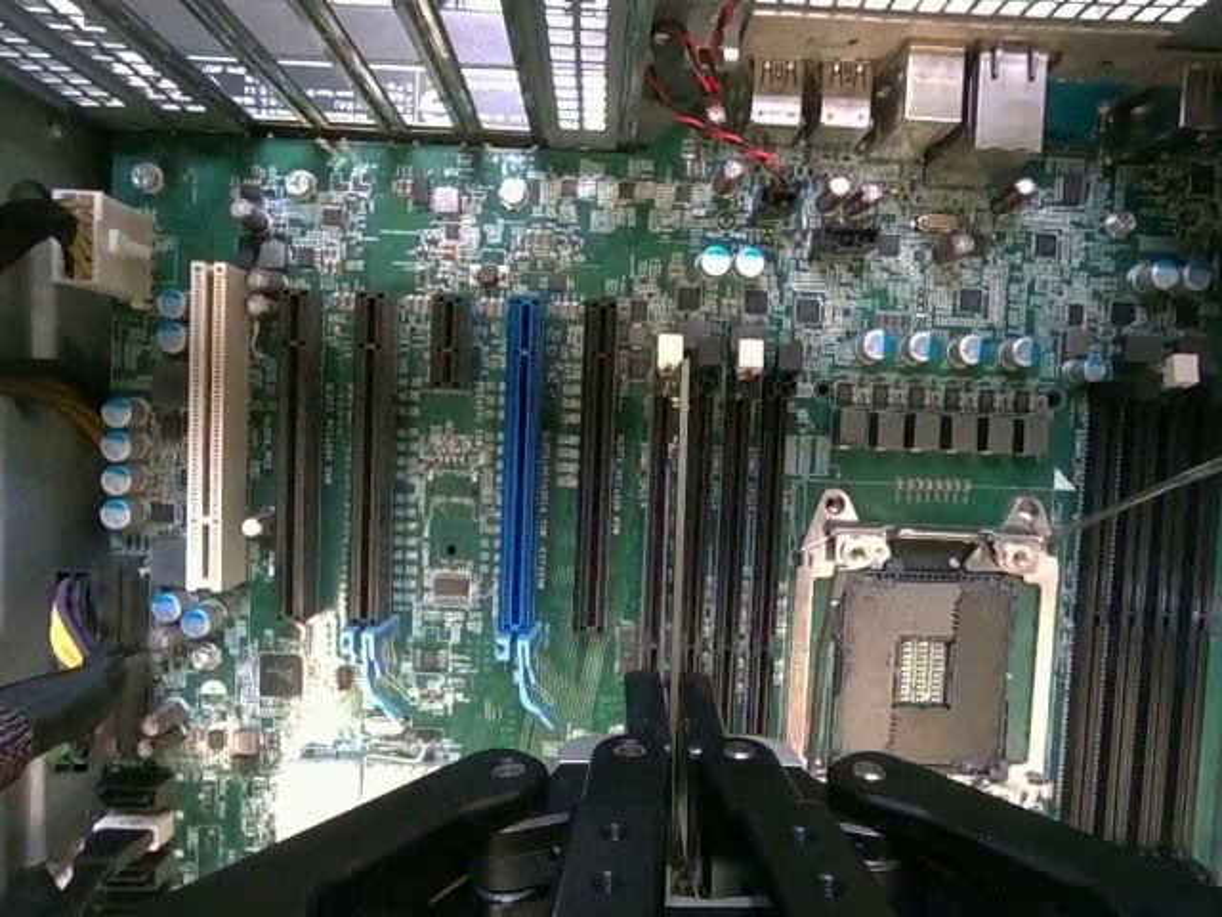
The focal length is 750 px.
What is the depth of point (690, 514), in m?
0.209
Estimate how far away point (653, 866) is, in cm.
7.9
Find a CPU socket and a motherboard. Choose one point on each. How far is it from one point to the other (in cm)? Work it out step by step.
CPU socket: at (932, 660), depth ≈ 21.4 cm
Motherboard: at (457, 499), depth ≈ 21.1 cm
Offset in the image plane ≈ 14.3 cm
Depth offset = 21.4 - 21.1 = 0.3 cm
Total distance = √(offset in the image plane² + depth offset²) = √(14.3² + 0.3²) = 14.3 cm
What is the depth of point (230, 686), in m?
0.212
